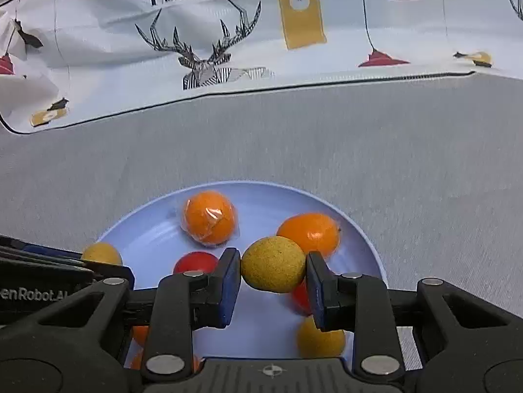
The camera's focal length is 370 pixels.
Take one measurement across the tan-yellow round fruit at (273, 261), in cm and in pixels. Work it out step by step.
Physical size ≈ 2.2 cm
Edges: (269, 290), (277, 236)
Apparent size = √((277 − 269)² + (290 − 236)²) = 55 px
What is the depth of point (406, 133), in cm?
34.3
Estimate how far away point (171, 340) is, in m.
0.07
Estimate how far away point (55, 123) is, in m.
0.43
